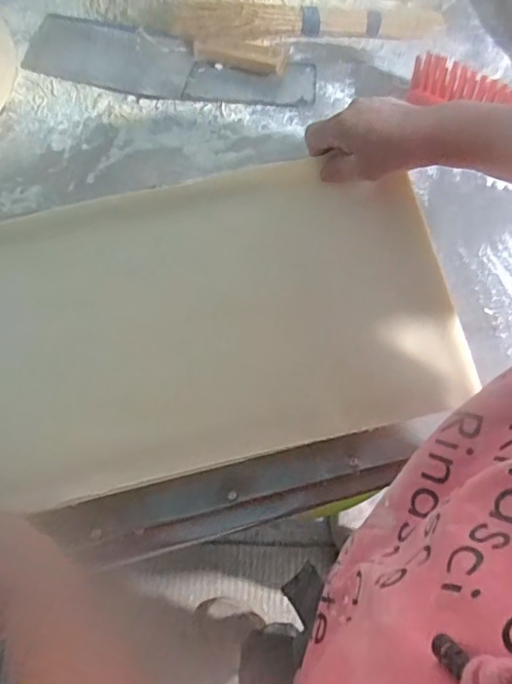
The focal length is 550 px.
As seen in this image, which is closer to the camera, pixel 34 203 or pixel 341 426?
pixel 341 426

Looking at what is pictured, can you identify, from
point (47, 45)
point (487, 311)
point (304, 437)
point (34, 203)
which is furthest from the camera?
point (47, 45)

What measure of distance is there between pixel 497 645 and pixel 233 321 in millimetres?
351

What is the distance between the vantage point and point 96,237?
49.5 cm

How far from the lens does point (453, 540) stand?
218 millimetres

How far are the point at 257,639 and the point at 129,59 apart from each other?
999 mm

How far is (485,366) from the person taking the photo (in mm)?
560

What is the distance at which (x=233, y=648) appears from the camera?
3.856ft

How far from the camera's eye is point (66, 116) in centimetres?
67.7

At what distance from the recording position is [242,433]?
1.545ft

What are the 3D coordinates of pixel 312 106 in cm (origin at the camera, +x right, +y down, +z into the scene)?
(7.2, -29.9, 66.8)

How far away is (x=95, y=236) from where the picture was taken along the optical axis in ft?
1.63

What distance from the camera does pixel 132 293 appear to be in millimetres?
491

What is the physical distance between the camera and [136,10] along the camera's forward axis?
0.68 meters

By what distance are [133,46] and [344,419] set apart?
54.1 centimetres

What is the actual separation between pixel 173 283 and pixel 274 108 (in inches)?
12.54

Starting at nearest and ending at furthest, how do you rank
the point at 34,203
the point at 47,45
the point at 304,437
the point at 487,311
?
the point at 304,437
the point at 487,311
the point at 34,203
the point at 47,45

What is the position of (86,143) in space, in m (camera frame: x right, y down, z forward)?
(-0.207, -0.243, 0.664)

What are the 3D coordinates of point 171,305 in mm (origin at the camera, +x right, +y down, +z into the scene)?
(-74, -34, 492)

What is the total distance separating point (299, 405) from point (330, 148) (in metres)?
0.23

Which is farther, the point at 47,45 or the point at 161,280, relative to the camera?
the point at 47,45

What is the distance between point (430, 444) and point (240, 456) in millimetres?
204

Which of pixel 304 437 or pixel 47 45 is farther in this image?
pixel 47 45
